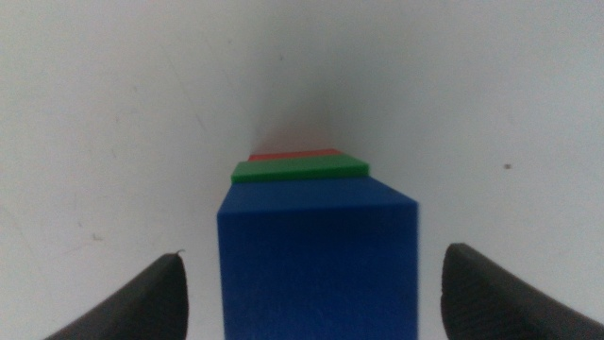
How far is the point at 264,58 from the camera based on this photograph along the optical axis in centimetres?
23.5

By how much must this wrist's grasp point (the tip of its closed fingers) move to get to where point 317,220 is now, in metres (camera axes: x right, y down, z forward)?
(0.001, -0.015, 0.020)

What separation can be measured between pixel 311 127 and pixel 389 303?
12.1cm

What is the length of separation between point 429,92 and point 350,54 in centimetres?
5.0

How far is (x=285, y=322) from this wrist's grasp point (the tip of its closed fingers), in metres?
0.030

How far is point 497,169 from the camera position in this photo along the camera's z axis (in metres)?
0.253

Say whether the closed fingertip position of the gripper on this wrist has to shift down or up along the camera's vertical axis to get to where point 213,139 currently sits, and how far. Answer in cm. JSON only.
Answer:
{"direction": "up", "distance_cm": 4.8}

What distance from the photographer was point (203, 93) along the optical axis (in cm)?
23.5

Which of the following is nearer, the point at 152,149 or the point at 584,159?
the point at 152,149

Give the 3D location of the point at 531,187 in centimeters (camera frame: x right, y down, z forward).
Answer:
(13.7, 1.0, 25.6)

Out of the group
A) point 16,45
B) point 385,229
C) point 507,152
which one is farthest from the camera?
point 507,152

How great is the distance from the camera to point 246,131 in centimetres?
23.9

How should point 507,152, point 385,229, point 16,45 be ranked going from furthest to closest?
point 507,152, point 16,45, point 385,229

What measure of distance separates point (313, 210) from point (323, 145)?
10.9cm

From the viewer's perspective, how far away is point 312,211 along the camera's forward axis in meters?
0.139

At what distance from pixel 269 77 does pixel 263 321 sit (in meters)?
0.139

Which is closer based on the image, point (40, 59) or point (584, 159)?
point (40, 59)

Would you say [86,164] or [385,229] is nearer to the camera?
[385,229]

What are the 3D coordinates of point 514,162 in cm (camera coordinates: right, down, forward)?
(12.6, -0.4, 25.4)

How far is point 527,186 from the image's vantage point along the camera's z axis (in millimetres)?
256

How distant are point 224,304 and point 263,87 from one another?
0.438ft

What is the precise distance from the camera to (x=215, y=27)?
23.1cm

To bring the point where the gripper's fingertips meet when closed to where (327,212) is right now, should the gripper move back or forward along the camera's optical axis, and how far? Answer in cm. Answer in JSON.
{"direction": "forward", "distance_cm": 2.0}

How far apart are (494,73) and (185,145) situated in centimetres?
18.0

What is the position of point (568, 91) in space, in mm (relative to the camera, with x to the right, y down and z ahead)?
(156, -46, 251)

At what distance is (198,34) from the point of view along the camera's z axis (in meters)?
0.230

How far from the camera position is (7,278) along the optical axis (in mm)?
241
